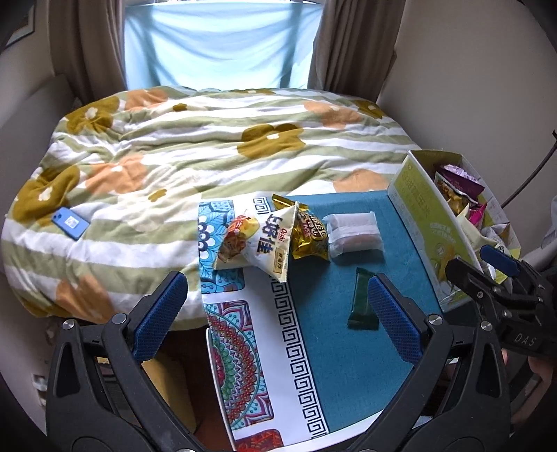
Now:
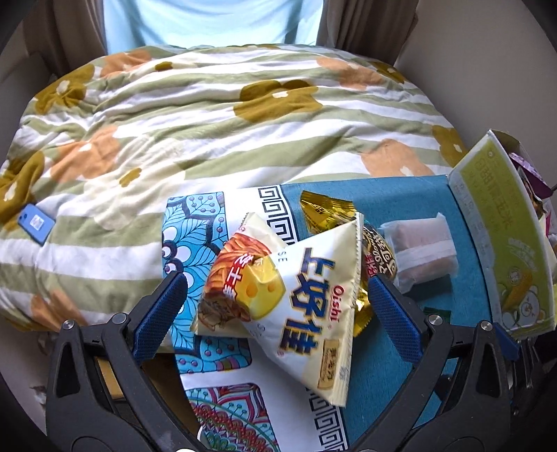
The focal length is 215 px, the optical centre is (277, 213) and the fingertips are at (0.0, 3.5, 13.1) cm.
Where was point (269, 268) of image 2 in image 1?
[254, 221]
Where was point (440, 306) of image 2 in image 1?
[372, 270]
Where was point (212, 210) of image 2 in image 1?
[226, 208]
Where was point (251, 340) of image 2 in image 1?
[244, 269]
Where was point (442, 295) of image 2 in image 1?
[375, 263]
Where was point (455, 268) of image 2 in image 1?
[381, 244]
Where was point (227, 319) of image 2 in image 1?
[234, 254]
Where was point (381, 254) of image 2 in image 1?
[314, 225]
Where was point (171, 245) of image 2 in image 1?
[203, 224]
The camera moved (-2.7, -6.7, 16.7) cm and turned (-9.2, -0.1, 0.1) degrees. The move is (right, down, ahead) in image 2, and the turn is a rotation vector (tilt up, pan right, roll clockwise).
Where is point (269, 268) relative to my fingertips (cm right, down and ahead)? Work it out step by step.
Same point in image 1: (254, 221)
Lens distortion: small
Corrected for the turn = (254, 221) rotated by (9.2, 0.1, -0.1) degrees = (254, 186)
Shift in y = 186 − 268 = -82 px
Pixels from centre = 186 − 213 = -27 px
Depth = (focal length × move down − pixels from centre × move ahead) ÷ shift = (215 × (-6.7) − (-27) × 16.7) ÷ (-82) = (-1440.5 − (-450.9)) ÷ (-82) = -989.6 ÷ (-82) = 12.1 cm
Right of the camera = (x − centre x) × depth ÷ focal length = (269 − 277) × 12.1 ÷ 215 = -0.5 cm
Down from the camera = (y − centre y) × depth ÷ focal length = (268 − 213) × 12.1 ÷ 215 = 3.1 cm
From the fingertips = (right, down, depth) − fingertips = (-0.5, 3.1, 12.1) − (0.0, 3.5, 13.1) = (-0.5, -0.4, -1.0) cm
Between the fingers? yes
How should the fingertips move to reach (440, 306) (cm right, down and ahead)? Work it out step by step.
Same point in image 1: (372, 270)
Lens distortion: too large to triangulate
Depth ≈ 18.3 cm
Right of the camera ≈ 19.3 cm
Down from the camera ≈ 11.2 cm
From the fingertips = (right, down, depth) − fingertips = (19.3, 11.2, 18.3) − (0.0, 3.5, 13.1) = (19.3, 7.7, 5.2) cm
Between the fingers? no
